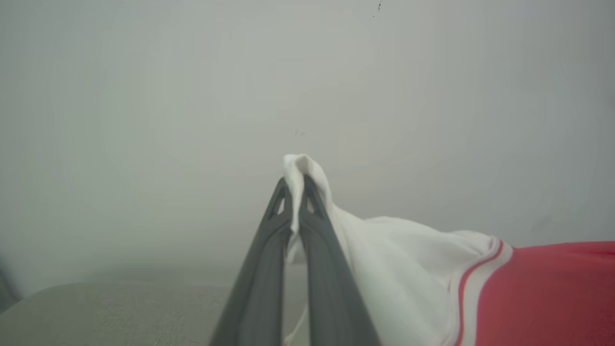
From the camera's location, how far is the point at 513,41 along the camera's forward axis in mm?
465

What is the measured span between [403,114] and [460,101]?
4.95 inches

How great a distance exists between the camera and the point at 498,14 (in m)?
0.446

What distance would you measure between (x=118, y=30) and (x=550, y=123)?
0.924 meters

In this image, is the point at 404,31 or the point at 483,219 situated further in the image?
the point at 483,219

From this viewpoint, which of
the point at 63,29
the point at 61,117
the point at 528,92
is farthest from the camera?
the point at 528,92

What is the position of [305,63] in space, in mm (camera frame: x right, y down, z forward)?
(-1, -193, 446)

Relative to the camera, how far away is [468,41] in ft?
1.505

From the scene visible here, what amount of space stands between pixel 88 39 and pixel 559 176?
1085 millimetres

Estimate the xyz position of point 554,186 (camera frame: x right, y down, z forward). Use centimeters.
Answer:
(64.1, 5.4, 57.6)

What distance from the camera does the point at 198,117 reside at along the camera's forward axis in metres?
0.462

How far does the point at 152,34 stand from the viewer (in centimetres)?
41.1

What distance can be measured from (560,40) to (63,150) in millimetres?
1078

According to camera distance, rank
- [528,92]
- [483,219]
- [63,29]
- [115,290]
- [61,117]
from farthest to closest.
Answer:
[483,219] > [528,92] > [61,117] > [63,29] > [115,290]

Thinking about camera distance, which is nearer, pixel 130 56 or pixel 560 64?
pixel 130 56

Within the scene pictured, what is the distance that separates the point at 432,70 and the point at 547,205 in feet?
1.658

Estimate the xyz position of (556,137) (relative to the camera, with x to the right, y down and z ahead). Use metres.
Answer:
(0.599, -0.066, 0.534)

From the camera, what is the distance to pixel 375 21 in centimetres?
43.4

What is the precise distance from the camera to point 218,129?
472 mm

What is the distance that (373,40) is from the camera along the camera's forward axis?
0.442 metres

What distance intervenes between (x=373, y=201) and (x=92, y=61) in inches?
24.78

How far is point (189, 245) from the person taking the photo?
55.4 cm

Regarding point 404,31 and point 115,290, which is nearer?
point 115,290
